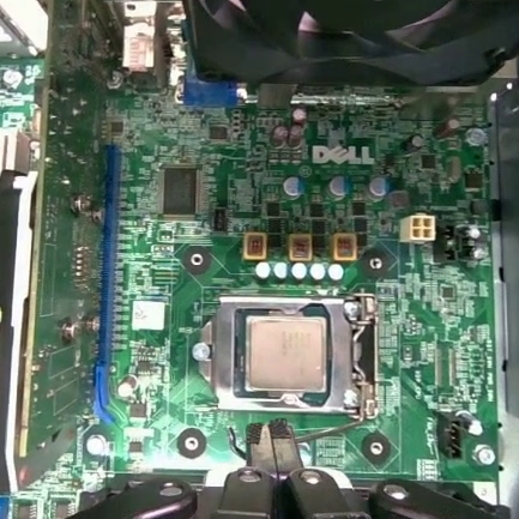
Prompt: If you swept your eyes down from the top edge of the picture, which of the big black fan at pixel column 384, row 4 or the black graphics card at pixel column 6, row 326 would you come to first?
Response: the big black fan

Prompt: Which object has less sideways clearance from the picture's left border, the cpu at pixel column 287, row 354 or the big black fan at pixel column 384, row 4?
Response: the cpu

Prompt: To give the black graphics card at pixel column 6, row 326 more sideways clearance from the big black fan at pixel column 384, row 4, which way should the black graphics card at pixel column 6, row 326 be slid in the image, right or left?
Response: left

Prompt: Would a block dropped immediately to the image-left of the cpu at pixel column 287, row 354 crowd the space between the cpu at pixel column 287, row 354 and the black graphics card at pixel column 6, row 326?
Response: yes

